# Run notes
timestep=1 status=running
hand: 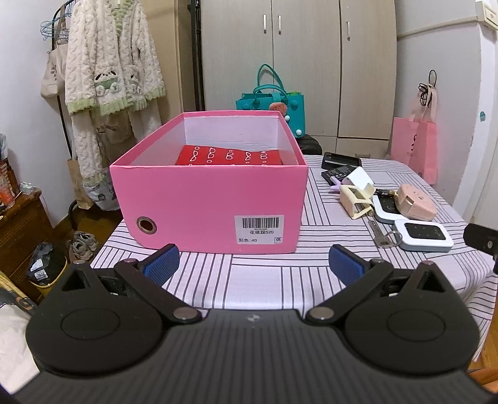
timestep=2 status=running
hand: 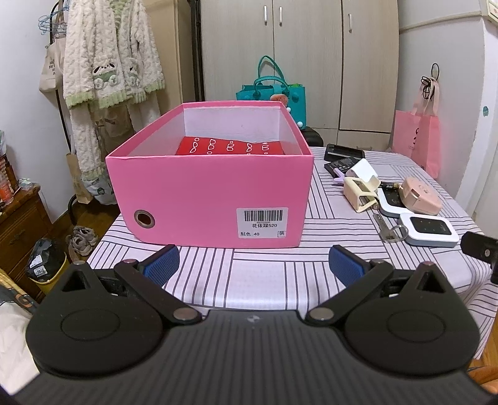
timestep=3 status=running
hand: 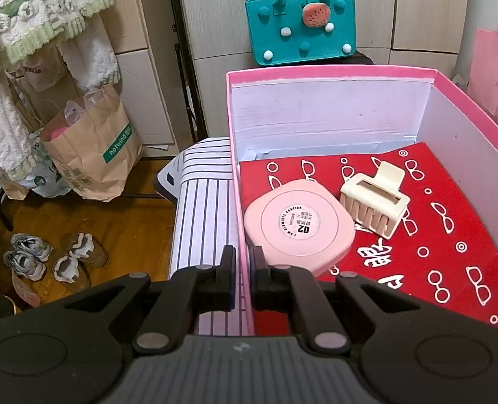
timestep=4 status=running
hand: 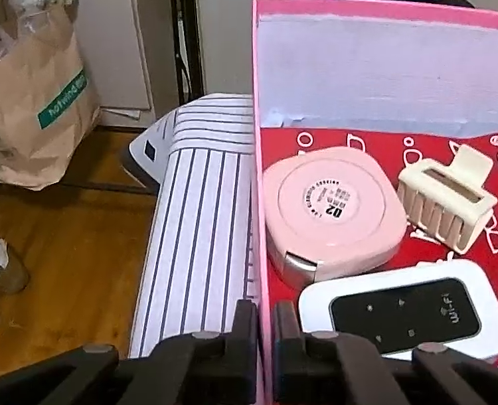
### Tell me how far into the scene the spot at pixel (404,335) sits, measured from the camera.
about 8.5 inches

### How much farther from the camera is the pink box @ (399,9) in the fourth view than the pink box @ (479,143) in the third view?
3.1 inches

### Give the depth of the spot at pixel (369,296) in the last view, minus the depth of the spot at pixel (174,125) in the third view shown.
-40.4 inches

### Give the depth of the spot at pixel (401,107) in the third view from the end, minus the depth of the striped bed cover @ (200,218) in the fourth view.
30.6 inches

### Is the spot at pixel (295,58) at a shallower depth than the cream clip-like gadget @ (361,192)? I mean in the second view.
no

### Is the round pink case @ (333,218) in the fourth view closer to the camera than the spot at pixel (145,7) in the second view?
yes

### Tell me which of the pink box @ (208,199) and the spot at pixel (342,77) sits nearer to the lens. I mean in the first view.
the pink box @ (208,199)

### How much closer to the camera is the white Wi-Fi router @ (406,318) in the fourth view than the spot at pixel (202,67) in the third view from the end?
32.8 inches

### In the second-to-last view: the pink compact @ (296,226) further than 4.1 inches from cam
yes

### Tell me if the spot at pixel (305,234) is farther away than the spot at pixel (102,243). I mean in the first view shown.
no

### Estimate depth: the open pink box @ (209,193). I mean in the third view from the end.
about 8.6 inches

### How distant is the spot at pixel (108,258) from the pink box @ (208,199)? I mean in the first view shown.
about 6.4 inches

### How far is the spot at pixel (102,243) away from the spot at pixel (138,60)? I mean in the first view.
about 43.3 inches

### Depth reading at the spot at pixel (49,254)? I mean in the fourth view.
about 45.1 inches

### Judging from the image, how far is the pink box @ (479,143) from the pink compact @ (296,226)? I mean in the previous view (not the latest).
about 6.9 inches

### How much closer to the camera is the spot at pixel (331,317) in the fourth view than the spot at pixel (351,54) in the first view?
30.2 inches

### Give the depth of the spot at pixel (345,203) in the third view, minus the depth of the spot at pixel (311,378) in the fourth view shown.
5.6 inches

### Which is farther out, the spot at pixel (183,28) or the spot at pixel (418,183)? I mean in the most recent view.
the spot at pixel (183,28)

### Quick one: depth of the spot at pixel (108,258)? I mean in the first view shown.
about 9.8 inches

